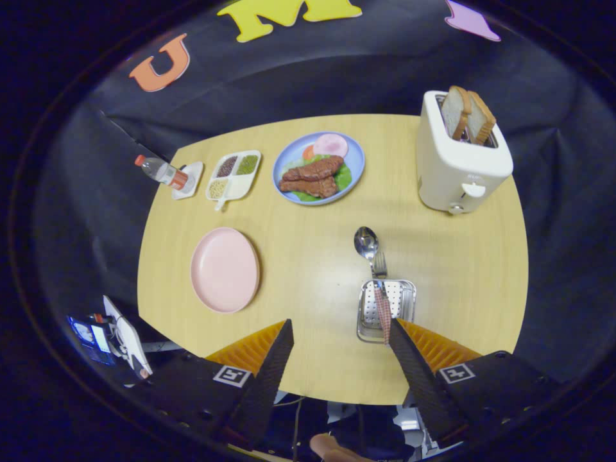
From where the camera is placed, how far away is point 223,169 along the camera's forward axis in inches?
21.46

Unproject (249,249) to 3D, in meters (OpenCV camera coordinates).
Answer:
(-0.128, 0.046, 0.433)

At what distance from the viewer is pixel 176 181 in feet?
1.74

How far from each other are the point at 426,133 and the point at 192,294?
67.4 centimetres

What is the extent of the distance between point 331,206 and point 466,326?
389mm

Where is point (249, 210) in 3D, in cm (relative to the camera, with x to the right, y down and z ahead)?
(-14.4, -5.6, 48.7)

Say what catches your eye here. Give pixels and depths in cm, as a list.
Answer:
- divided white dish (234, 175): 52.0 cm
- pink plate (224, 270): 45.2 cm
- fork (380, 264): 35.2 cm
- spoon (367, 242): 35.8 cm
- round wooden table (438, 270): 31.0 cm
- metal cutlery holder (402, 301): 31.1 cm

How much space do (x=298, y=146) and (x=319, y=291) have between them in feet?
1.27

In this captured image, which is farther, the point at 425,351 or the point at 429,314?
the point at 429,314

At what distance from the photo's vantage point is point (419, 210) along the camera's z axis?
0.35m

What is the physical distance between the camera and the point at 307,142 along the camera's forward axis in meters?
0.47

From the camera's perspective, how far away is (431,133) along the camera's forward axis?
22.4cm

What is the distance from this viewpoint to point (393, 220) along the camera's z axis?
0.37 meters

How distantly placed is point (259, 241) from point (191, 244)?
9.45 inches

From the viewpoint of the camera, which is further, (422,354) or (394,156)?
(394,156)

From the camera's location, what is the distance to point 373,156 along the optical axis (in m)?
0.42

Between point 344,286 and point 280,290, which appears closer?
point 344,286

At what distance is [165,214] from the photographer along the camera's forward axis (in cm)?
61.1
